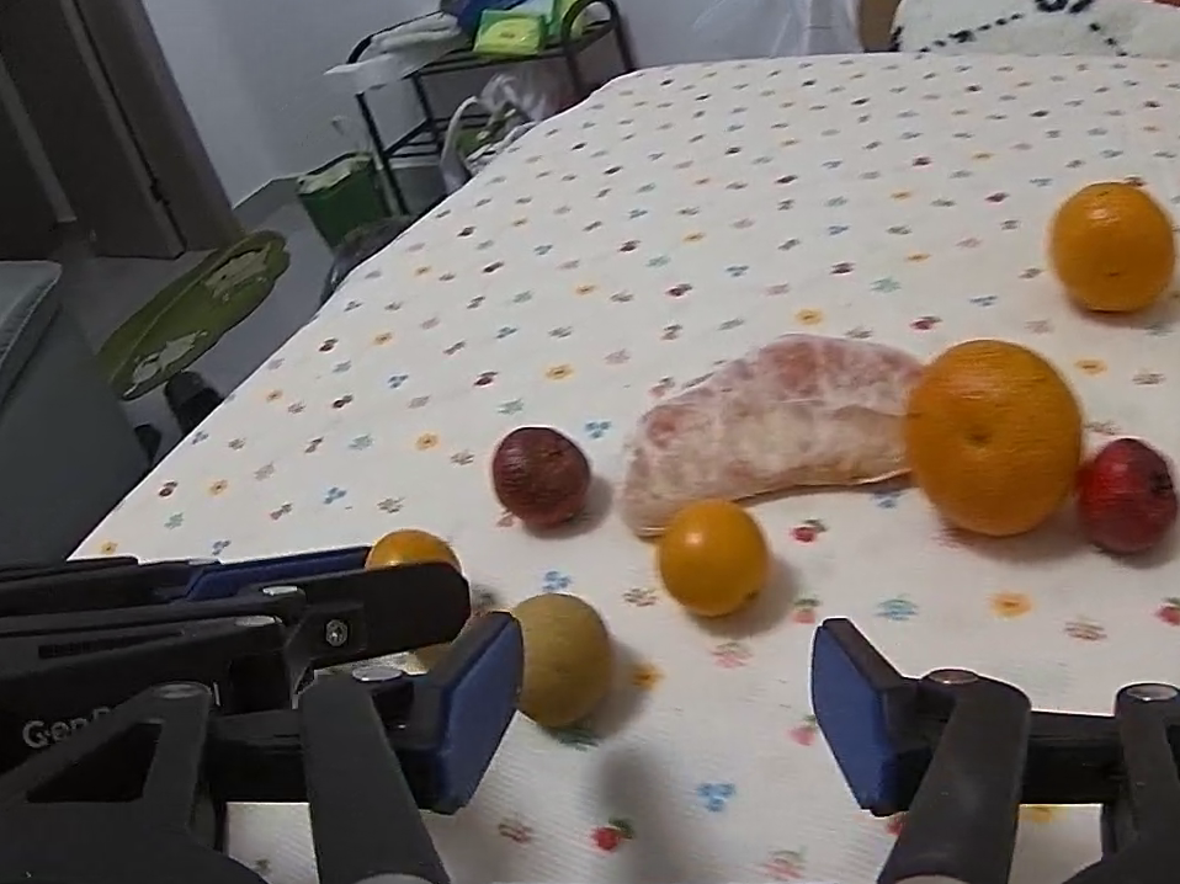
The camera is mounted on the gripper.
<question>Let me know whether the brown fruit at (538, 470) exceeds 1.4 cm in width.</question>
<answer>Yep</answer>
